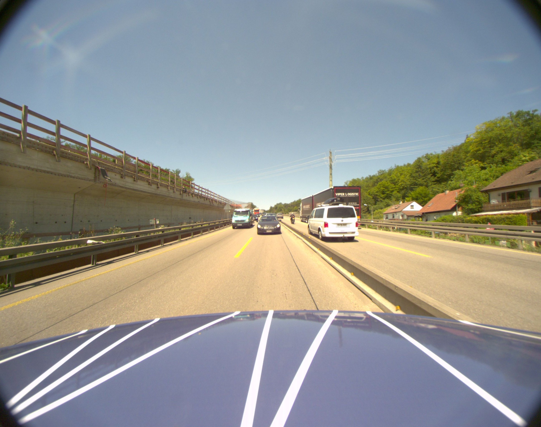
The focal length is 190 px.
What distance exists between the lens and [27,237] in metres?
6.82

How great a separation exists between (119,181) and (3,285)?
8163 millimetres

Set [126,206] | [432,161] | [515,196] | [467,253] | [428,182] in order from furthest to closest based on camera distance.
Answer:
1. [432,161]
2. [428,182]
3. [515,196]
4. [126,206]
5. [467,253]

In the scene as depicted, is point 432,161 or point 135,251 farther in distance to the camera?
point 432,161

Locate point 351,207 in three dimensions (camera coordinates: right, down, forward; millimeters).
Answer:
(3587, -375, 8521)

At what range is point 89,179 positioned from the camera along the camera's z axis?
9.56m

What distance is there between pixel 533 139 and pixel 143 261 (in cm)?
9524

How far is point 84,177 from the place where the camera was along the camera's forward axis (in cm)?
927

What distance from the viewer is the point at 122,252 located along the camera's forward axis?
7095 millimetres

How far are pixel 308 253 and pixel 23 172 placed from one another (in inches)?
441

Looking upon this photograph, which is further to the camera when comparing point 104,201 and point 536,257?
point 104,201

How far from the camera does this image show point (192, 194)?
2242 cm

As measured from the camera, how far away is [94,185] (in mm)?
9843

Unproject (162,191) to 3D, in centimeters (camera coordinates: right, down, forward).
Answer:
(-924, -204, 1610)

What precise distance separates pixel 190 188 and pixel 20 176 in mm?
14539

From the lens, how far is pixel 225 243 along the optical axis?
1123cm

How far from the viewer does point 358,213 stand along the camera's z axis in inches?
330

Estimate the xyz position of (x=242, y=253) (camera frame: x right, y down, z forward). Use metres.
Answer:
(-1.25, 1.64, 8.21)

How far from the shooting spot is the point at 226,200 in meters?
41.3

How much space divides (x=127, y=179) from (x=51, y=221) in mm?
4304

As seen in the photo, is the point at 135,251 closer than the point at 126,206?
Yes

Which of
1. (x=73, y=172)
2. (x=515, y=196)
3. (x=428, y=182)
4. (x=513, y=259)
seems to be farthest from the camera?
(x=428, y=182)

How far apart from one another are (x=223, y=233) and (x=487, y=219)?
3206 cm
